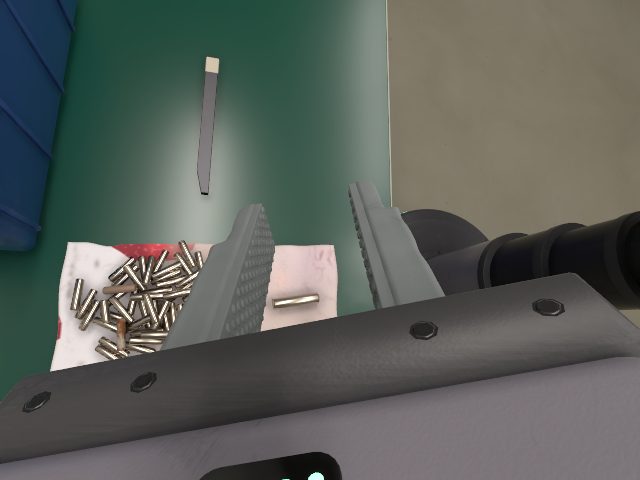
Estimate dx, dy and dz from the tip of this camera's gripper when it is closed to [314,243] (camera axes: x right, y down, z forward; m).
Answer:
(-0.001, 0.014, 0.180)

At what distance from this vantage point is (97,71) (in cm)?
34.7

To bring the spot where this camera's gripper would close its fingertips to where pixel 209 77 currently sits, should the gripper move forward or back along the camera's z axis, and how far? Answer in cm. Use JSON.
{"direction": "forward", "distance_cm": 18.0}

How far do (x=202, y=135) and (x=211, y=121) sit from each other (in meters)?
0.016

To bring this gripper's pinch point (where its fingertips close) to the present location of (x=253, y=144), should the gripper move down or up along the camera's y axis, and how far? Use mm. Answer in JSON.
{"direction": "up", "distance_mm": 78}

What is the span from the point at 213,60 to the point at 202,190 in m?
0.126

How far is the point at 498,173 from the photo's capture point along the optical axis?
1390 millimetres

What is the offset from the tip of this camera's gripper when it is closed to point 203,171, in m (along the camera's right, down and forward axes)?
(-0.096, -0.049, 0.160)

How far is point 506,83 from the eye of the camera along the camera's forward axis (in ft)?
4.873

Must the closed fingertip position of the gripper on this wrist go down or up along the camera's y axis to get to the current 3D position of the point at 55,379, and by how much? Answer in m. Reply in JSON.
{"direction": "down", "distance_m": 0.038}

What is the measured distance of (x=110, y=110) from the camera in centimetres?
34.3

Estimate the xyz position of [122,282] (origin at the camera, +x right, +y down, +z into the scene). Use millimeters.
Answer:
(-155, 33, 312)

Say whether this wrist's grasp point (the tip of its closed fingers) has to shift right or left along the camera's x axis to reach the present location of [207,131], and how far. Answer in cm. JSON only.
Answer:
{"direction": "left", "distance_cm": 9.5}

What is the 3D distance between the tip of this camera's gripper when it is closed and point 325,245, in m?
0.180

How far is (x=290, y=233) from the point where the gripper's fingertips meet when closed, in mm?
177

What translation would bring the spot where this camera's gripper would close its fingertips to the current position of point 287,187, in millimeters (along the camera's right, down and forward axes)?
(-26, -38, 184)

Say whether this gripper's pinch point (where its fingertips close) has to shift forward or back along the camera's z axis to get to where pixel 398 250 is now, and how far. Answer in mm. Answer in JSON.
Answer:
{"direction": "back", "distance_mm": 70}

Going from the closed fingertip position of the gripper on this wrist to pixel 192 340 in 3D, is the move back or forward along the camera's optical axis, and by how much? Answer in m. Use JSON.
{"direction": "back", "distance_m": 0.088}

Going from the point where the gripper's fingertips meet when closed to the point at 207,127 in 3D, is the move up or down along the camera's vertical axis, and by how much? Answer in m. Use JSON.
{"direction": "up", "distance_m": 0.089}
